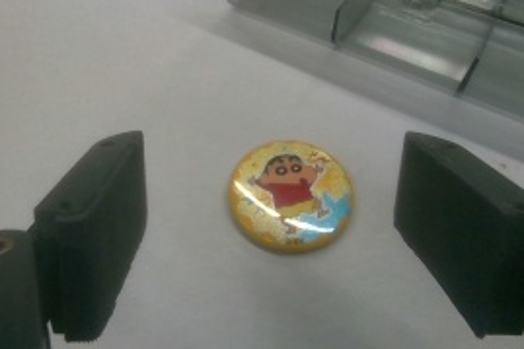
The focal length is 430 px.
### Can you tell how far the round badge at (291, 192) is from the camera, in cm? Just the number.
15.0

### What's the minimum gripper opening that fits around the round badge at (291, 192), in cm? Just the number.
4.3

